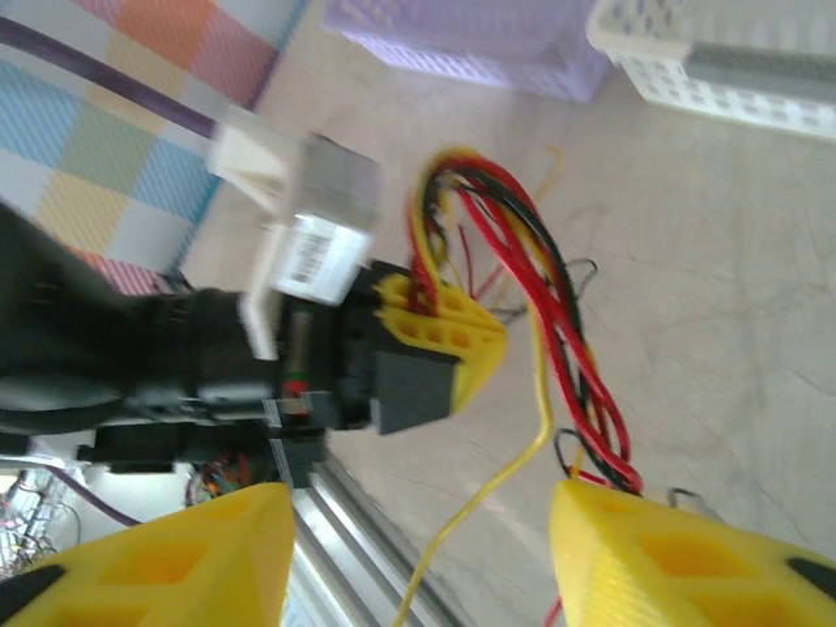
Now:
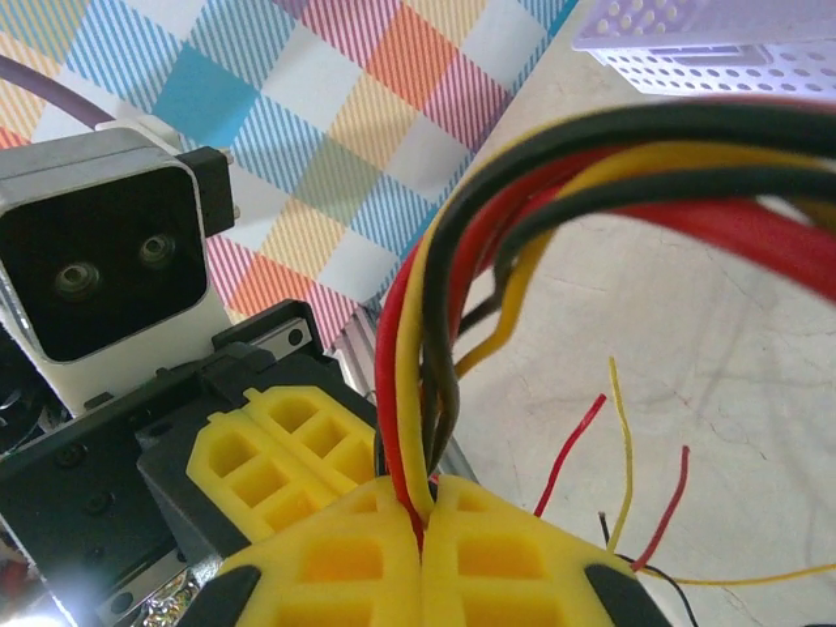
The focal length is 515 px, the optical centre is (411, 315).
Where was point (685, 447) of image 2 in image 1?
hidden
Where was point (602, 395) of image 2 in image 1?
hidden
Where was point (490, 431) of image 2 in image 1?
hidden
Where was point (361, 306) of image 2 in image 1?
[160, 275]
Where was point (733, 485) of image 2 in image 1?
hidden
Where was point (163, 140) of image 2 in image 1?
out of view
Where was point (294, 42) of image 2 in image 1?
out of view
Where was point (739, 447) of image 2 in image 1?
hidden
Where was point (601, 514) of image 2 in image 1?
hidden
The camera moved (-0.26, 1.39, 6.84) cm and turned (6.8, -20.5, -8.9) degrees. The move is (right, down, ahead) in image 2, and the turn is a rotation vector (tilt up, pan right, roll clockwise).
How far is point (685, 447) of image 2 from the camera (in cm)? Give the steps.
In image 1: hidden, so can't triangulate
Estimated depth ≈ 28.9 cm
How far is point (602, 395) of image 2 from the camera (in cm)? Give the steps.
In image 1: hidden, so can't triangulate
Estimated depth ≈ 34.6 cm
